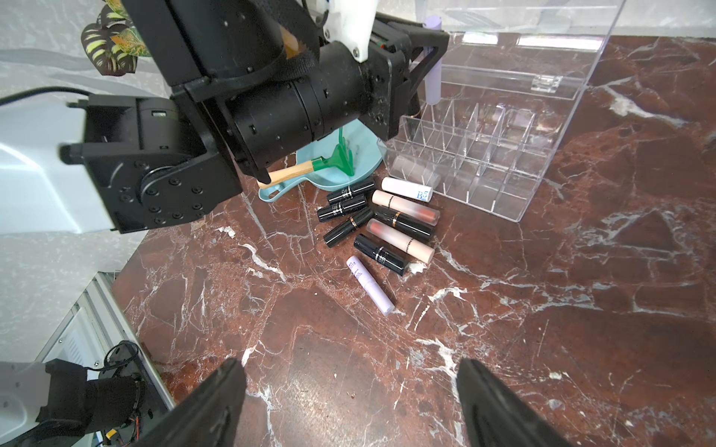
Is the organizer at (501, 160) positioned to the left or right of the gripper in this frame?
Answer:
right
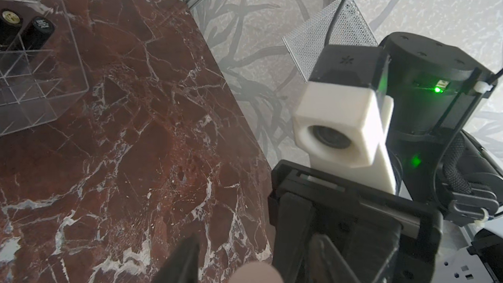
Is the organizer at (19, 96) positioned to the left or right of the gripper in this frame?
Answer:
left
